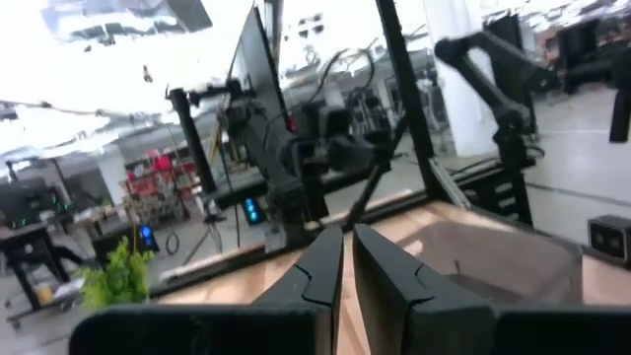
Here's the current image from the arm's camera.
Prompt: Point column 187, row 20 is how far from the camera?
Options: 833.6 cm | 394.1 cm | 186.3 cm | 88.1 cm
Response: 394.1 cm

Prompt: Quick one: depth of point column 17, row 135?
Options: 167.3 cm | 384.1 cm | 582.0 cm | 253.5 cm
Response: 384.1 cm

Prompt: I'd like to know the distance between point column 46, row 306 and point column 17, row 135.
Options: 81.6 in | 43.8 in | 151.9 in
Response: 81.6 in

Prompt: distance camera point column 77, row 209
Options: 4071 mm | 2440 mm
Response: 4071 mm

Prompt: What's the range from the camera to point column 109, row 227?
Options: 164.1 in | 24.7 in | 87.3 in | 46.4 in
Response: 164.1 in

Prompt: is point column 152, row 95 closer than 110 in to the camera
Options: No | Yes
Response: No

